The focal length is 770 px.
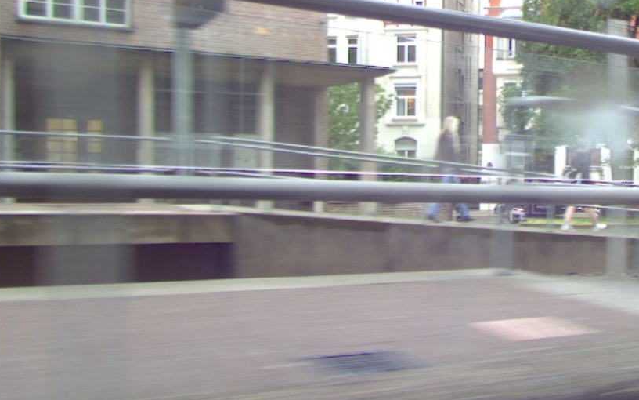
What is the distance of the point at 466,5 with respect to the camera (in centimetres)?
195

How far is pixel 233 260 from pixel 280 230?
0.73m

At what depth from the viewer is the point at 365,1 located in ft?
6.06

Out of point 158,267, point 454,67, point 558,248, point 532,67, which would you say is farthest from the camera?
point 454,67

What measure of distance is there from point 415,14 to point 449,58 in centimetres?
5589

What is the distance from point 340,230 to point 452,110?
48.4 metres

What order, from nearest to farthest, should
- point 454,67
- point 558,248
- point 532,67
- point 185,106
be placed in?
point 185,106
point 558,248
point 532,67
point 454,67

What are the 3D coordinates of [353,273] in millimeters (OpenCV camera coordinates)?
(186, 357, 3960)

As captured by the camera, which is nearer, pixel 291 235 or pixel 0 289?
pixel 0 289

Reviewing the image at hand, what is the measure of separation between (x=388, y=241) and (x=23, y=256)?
4.61 meters

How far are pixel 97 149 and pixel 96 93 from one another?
0.11m

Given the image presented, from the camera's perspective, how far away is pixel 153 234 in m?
9.49

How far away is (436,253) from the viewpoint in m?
11.4

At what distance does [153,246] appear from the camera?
33.4 feet

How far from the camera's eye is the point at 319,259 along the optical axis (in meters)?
10.6

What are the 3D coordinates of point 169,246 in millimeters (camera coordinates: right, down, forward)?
(-1845, 566, 10250)

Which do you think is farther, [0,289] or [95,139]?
[0,289]

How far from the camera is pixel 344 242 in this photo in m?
10.8

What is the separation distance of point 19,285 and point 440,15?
7.41 ft

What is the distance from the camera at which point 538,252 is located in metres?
12.1

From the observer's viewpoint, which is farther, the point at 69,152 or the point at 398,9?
the point at 398,9

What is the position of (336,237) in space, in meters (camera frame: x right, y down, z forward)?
(0.26, 0.49, 10.74)

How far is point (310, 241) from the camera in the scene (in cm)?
1058
